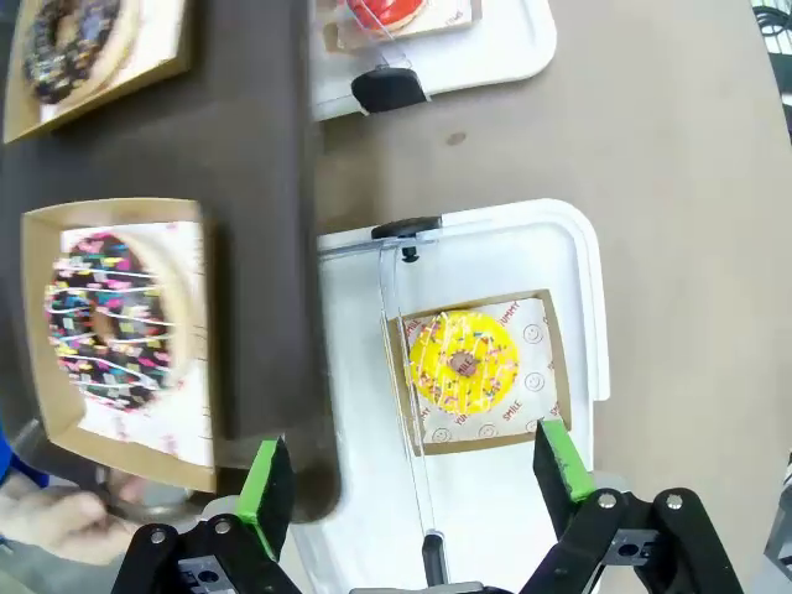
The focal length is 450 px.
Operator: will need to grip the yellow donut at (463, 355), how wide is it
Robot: 90 mm
